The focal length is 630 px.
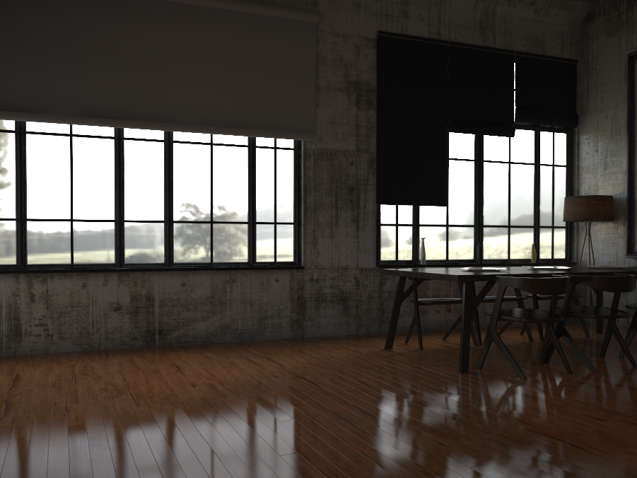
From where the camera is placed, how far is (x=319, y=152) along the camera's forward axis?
29.0 ft

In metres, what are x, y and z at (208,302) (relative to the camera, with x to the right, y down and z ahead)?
(-1.44, 0.83, 8.22)

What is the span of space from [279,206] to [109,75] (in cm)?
272

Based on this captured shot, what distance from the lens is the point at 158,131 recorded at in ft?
26.5

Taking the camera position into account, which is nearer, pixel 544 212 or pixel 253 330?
pixel 253 330

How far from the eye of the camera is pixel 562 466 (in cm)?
367

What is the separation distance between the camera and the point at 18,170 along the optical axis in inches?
293

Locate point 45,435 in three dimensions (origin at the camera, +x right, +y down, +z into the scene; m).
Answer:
(-1.88, 1.35, 4.28)

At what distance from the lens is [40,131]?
756 centimetres

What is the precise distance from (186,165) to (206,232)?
0.91m

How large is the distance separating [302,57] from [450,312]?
438 centimetres

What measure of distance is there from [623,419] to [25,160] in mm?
6829

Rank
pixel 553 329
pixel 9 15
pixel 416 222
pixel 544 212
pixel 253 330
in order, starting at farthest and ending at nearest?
pixel 544 212 > pixel 416 222 > pixel 253 330 > pixel 9 15 > pixel 553 329

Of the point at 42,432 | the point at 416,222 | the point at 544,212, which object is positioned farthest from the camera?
the point at 544,212

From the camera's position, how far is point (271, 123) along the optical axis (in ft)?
27.9

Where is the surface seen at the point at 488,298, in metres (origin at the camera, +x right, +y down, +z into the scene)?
(2.27, 0.79, 8.32)

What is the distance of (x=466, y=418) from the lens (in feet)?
15.3

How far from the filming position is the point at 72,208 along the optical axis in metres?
7.68

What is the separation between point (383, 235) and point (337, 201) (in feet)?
3.06

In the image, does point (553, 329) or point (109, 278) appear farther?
point (109, 278)

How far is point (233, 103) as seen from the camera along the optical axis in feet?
27.3

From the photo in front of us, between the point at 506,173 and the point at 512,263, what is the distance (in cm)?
146

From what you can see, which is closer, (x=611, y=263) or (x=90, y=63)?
(x=90, y=63)
